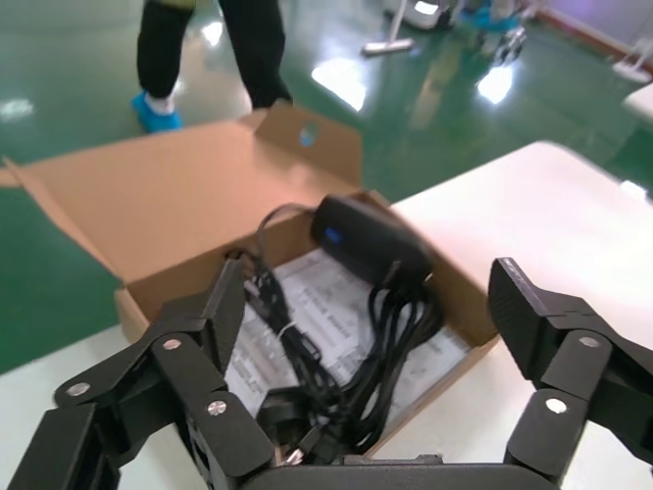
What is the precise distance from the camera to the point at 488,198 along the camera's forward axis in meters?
0.575

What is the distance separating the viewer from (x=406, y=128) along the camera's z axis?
2352 mm

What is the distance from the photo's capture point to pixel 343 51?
9.682ft

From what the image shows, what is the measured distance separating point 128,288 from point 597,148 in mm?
3013

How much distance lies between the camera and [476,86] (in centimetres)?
297.7

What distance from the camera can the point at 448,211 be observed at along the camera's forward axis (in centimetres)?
53.5

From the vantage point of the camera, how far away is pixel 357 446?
0.289 meters

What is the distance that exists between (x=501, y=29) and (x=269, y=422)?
3.790 meters

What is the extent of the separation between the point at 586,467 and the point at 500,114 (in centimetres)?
271.9

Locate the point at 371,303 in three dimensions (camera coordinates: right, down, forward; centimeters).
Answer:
(3.8, 4.9, 37.0)

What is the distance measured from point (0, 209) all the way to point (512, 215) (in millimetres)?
1533

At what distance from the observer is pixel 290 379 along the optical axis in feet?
1.067

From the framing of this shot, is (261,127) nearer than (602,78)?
Yes

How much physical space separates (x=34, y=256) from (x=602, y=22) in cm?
491.6

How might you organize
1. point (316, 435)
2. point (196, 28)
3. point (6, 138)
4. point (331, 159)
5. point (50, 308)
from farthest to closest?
point (196, 28) > point (6, 138) > point (50, 308) > point (331, 159) > point (316, 435)

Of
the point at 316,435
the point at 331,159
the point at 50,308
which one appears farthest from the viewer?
the point at 50,308

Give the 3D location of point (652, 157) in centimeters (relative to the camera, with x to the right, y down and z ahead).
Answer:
(205.2, -55.0, 273.8)

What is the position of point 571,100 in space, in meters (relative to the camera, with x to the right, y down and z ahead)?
(1.770, -1.042, 3.159)

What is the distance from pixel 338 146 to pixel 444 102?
249.3 cm

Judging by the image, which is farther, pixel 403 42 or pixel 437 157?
pixel 403 42

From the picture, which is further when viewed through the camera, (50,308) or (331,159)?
(50,308)

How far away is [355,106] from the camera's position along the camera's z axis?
241.5 centimetres

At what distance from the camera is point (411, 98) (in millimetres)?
2628
